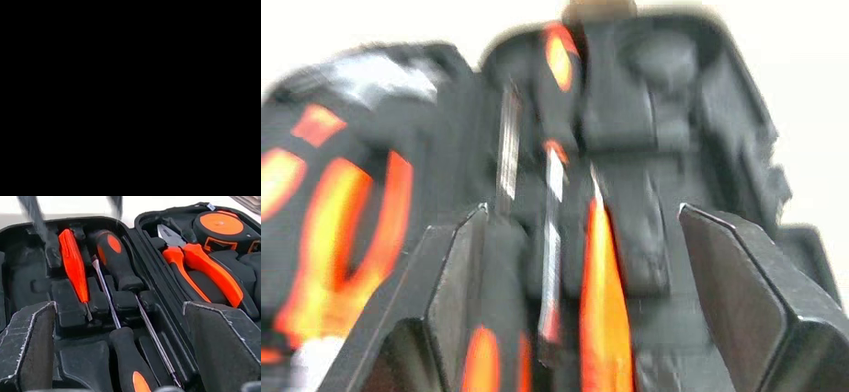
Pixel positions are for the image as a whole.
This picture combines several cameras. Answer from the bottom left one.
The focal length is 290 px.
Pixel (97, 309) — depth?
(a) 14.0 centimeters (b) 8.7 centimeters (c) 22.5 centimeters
c
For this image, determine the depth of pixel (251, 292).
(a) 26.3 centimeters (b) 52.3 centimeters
a
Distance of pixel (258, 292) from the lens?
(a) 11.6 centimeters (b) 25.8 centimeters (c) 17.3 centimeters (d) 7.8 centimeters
b
